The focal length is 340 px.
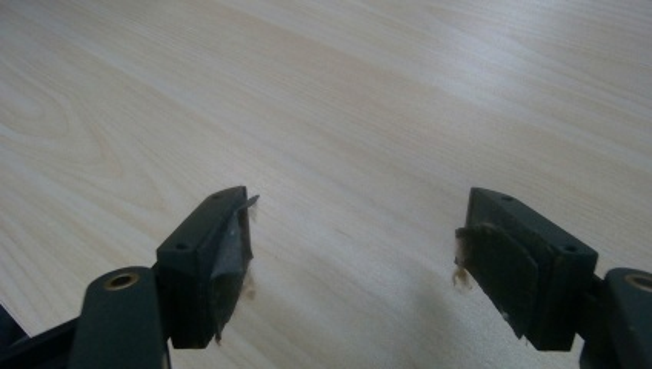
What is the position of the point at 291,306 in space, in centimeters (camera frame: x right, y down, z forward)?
(-1.3, 4.5, 12.3)

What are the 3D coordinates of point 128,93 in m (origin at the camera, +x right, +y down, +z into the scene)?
(-0.109, -0.050, 0.183)

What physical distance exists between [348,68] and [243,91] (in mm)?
58

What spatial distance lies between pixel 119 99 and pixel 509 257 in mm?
197

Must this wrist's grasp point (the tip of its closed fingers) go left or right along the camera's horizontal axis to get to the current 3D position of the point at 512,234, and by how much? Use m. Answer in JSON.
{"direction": "right", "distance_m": 0.034}

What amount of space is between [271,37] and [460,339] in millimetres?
184

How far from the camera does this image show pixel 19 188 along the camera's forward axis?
154mm

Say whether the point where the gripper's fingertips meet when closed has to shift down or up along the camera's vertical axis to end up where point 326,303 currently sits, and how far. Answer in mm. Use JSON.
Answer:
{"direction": "down", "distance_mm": 38}

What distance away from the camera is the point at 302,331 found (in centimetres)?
11.9

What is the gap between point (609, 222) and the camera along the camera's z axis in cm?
12.9

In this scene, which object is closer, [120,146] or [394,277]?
[394,277]

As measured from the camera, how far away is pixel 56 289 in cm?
12.9

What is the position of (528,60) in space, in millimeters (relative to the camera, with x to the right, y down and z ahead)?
(108, -66, 176)

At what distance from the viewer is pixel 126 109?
0.579ft

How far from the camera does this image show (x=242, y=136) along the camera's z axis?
6.48 inches

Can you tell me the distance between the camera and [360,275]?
0.13 m

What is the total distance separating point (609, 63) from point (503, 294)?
16.4cm

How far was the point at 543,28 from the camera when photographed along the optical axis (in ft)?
0.62

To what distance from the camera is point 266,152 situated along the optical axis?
0.16 meters

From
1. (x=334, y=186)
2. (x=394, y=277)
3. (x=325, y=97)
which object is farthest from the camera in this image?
(x=325, y=97)

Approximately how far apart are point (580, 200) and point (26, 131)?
26.3 centimetres

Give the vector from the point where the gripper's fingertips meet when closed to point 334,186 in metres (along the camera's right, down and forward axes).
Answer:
(-0.005, -0.005, 0.036)

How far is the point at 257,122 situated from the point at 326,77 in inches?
1.81

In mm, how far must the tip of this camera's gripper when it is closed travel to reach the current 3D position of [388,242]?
32

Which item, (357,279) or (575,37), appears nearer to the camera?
(357,279)

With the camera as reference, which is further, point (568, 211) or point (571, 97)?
point (571, 97)

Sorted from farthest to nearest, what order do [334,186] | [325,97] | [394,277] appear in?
[325,97] → [334,186] → [394,277]
